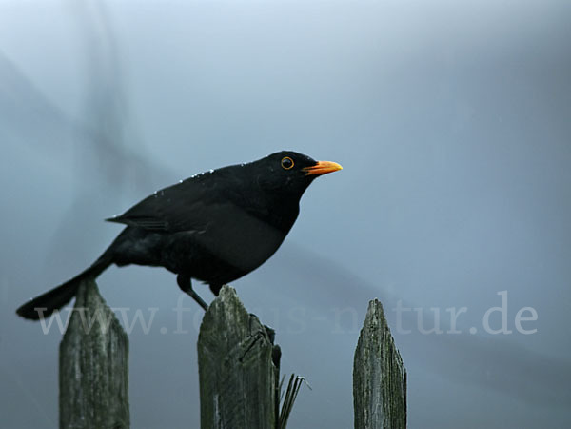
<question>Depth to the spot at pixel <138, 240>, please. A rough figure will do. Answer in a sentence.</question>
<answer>It's about 0.61 m away.</answer>
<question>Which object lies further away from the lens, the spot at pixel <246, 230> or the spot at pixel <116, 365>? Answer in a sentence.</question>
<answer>The spot at pixel <246, 230> is further away.</answer>
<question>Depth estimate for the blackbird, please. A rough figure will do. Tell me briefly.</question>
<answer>Somewhere near 0.61 m.</answer>
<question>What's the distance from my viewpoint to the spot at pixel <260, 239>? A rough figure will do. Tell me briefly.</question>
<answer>Looks like 0.60 m.</answer>
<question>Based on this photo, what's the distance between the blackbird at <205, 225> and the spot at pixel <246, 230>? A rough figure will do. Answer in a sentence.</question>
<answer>I'd say 0.03 m.</answer>
